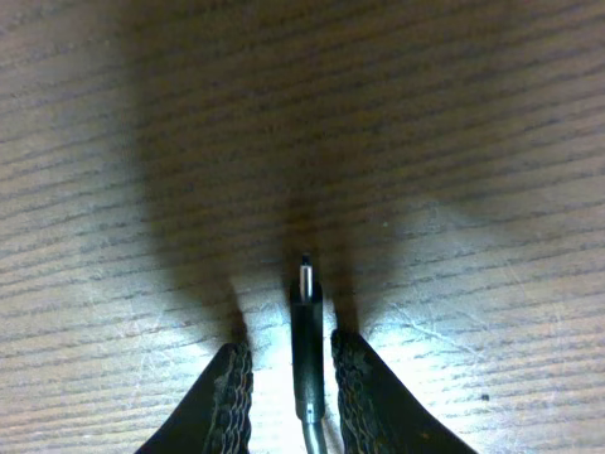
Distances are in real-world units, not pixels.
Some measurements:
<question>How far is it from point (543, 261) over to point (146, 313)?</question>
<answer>8.3 cm</answer>
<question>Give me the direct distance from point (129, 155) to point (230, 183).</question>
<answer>2.0 cm</answer>
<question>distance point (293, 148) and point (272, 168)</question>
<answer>0.5 cm</answer>
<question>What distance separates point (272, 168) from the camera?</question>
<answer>7.6 cm</answer>
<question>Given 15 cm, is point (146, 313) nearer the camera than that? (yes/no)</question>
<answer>yes</answer>
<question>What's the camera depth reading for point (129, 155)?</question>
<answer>7.5 cm</answer>
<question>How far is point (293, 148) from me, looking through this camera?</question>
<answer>7.5 cm</answer>
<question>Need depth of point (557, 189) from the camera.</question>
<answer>7.8 cm</answer>
